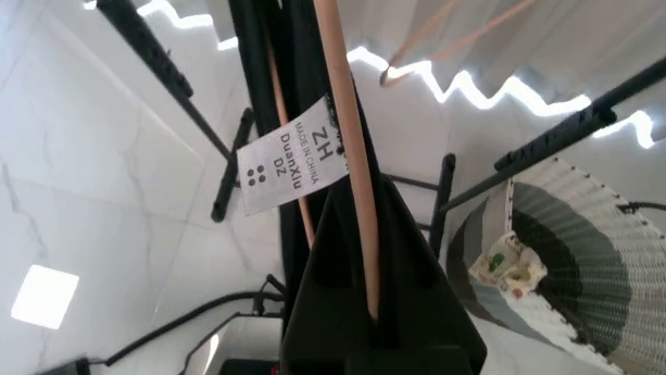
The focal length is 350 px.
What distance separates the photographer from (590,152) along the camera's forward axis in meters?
1.236

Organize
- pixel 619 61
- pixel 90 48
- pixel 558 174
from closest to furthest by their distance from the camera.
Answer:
pixel 558 174, pixel 619 61, pixel 90 48

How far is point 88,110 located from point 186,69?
1.189ft

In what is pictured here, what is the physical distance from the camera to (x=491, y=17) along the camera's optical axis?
97.5 centimetres

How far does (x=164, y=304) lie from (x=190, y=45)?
89.3 cm

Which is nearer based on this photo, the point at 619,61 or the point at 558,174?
the point at 558,174

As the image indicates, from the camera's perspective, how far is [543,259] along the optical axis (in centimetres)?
105.8

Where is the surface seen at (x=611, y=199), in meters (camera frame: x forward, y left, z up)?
(0.763, -0.613, -0.026)

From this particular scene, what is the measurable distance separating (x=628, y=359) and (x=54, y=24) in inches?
78.65

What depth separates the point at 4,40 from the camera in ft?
4.040

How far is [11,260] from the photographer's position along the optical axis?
107.5cm

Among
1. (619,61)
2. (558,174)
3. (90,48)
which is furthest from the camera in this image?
(90,48)

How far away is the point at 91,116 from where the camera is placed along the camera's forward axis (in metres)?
1.186

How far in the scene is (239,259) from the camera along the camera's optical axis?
3.662ft

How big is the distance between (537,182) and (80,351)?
1.379 metres

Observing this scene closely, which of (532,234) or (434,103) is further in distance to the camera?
(434,103)

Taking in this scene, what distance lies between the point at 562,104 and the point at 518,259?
2.740ft

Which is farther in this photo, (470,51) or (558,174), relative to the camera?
(470,51)

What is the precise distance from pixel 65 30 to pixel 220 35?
57.2cm

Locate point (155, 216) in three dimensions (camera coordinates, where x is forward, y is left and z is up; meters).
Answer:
(1.129, 0.577, -0.096)

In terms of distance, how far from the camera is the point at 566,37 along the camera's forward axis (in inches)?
37.96

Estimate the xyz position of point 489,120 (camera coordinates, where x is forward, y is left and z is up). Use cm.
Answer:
(124.9, -55.9, 24.1)

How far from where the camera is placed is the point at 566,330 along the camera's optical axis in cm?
67.3
